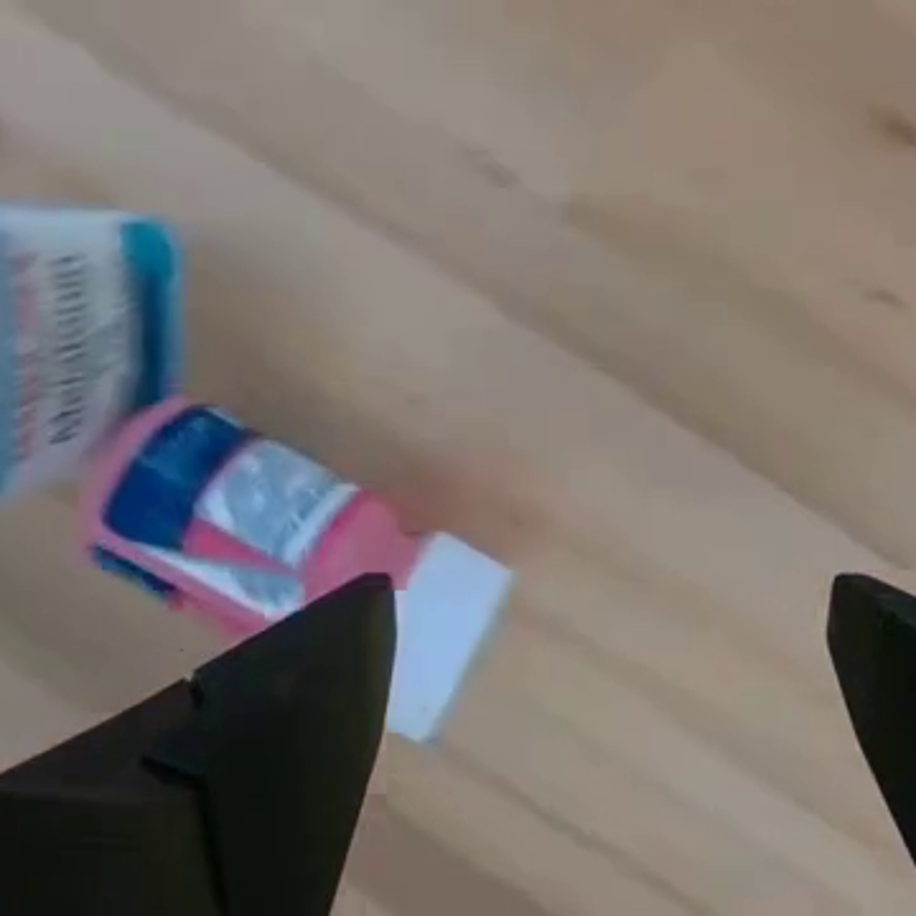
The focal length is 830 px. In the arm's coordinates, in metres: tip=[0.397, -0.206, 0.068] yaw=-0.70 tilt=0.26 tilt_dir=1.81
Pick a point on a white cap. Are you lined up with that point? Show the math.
White cap: pixel (451, 601)
Going straight down, the gripper lands at: (666, 482)
Error right in the picture ≈ -0.037 m
Error up in the picture ≈ -0.018 m
Picture right, in the arm's axes = (cos(yaw), sin(yaw)) = (cos(-0.70), sin(-0.70)) = (0.765, -0.644)
Picture up, in the arm's axes = (-sin(yaw), cos(yaw)) = (0.644, 0.765)
Move = error right × picture right + error up × picture up = -0.037 × (0.765, -0.644) + (-0.018) × (0.644, 0.765) = (-0.040, 0.010) m
Target = tip + move = (0.397, -0.206) + (-0.040, 0.010) = (0.357, -0.196) m
Distance to move = √((-0.040)² + 0.010²) = 0.041 m
Lined up (within 0.02 m)? 0.041 ≥ 0.02, so no
